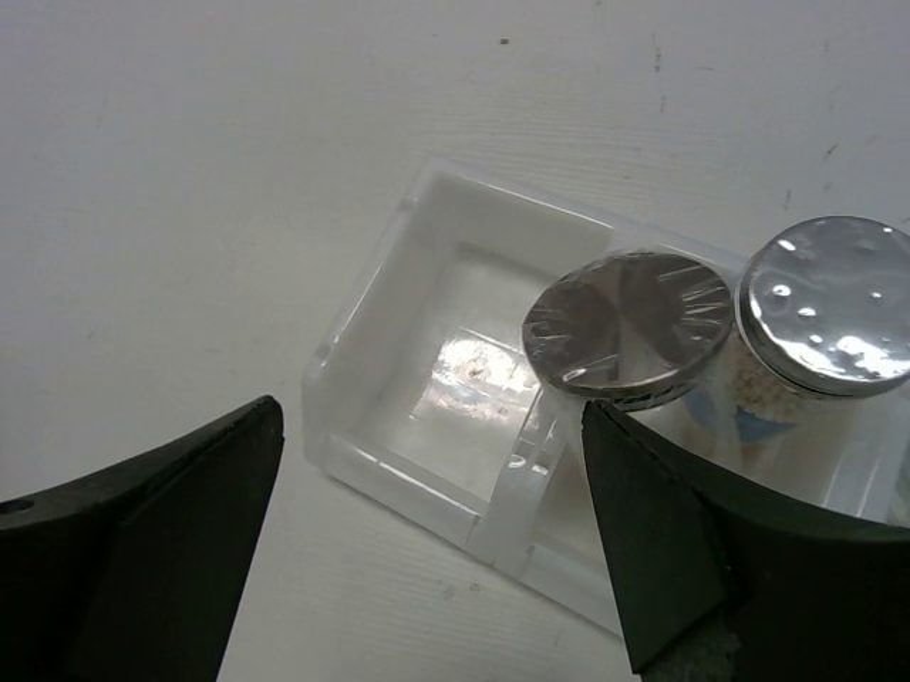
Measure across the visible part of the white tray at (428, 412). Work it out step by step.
Actual span ≈ 18.3 cm
Opposite edges: (449, 540), (564, 199)
Span in pixels = √((564 − 449)² + (540 − 199)²) = 360 px
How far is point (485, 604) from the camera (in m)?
0.303
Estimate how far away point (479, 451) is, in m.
0.327
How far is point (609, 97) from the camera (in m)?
0.379
